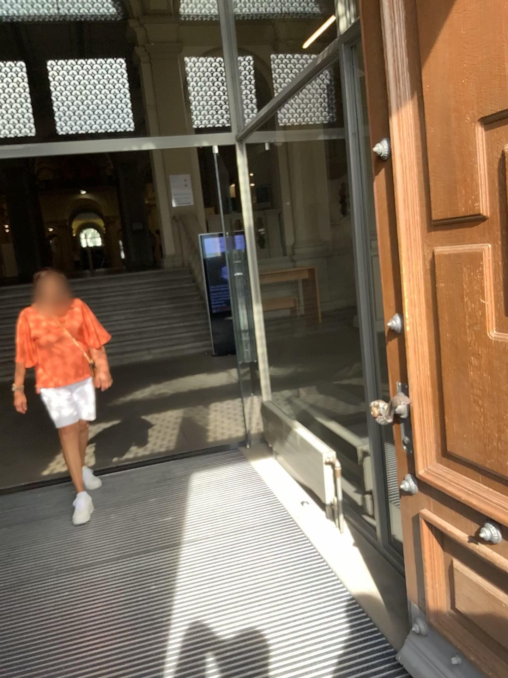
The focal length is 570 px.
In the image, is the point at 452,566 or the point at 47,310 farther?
the point at 47,310

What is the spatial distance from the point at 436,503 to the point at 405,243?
30.3 inches

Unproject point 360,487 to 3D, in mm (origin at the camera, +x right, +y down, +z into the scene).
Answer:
(614, 893, 3268)

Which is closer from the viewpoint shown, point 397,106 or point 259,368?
point 397,106

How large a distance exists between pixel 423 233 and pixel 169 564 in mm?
2120

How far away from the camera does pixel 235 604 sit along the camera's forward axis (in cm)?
247

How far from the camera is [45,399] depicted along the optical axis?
11.6 ft

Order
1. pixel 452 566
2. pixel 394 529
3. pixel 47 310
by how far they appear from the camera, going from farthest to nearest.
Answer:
pixel 47 310 > pixel 394 529 > pixel 452 566

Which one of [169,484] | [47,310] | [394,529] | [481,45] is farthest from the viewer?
[169,484]

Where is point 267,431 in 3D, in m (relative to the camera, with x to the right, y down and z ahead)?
(0.12, 0.82, 4.67)

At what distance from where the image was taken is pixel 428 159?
4.88 ft

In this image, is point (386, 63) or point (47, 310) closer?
point (386, 63)

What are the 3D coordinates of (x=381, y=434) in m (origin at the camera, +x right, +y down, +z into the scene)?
(0.61, 0.48, 2.69)

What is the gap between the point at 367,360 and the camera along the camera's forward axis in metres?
2.36

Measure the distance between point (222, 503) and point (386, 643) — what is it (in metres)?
1.53

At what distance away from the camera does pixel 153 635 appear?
231 centimetres

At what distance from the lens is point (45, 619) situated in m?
2.49

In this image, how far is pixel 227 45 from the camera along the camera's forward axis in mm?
4066

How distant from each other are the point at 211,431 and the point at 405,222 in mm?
3467

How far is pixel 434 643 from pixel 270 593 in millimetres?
857

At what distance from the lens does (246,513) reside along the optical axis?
3.30m

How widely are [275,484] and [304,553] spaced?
0.81 meters

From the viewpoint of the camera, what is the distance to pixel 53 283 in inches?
137
